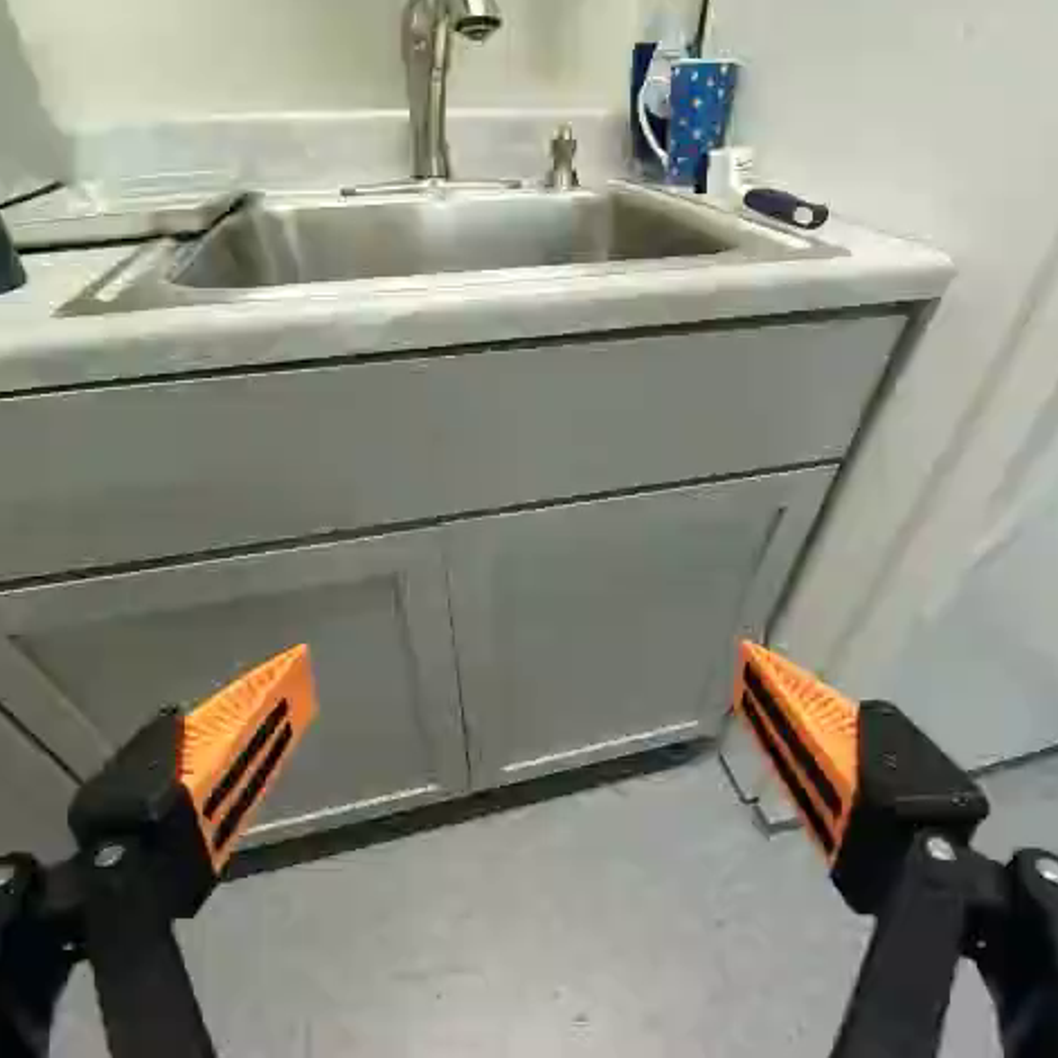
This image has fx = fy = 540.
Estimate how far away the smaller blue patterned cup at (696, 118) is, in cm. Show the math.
Actual size ≈ 9.0 cm
Edges: (669, 101), (724, 136)
Apparent size = sqrt((724 - 669)^2 + (136 - 101)^2) = 65 px
Depth = focal length * actual size / apparent size = 540 * 9.0 / 65 = 74.8 cm
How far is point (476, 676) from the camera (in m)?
0.66
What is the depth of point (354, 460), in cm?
46.2
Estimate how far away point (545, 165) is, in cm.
85.8
